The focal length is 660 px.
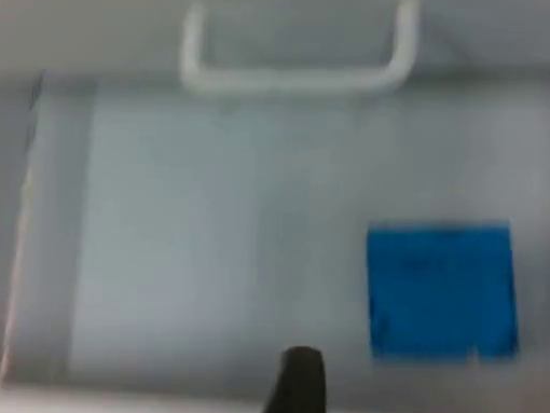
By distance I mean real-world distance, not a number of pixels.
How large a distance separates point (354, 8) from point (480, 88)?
0.124 metres

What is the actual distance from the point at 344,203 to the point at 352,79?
0.123 m

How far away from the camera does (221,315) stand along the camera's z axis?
0.307 meters

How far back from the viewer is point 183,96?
333 millimetres

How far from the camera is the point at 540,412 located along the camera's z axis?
270 mm

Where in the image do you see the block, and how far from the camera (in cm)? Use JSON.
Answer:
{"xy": [441, 289], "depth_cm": 22.8}

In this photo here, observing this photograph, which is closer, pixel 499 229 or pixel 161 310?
pixel 499 229

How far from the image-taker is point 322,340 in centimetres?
29.5

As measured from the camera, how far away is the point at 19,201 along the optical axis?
33.8cm

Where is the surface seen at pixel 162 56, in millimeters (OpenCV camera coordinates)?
(-39, -52, 230)

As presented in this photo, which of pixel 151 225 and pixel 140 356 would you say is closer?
pixel 140 356

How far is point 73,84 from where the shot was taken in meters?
0.329

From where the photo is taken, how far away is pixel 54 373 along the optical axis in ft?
1.018

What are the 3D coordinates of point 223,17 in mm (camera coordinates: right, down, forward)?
(-16, -59, 205)

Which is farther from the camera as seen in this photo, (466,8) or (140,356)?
(140,356)

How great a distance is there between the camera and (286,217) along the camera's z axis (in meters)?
0.317

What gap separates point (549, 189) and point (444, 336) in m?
0.111

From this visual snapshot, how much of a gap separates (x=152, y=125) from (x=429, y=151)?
0.451 ft
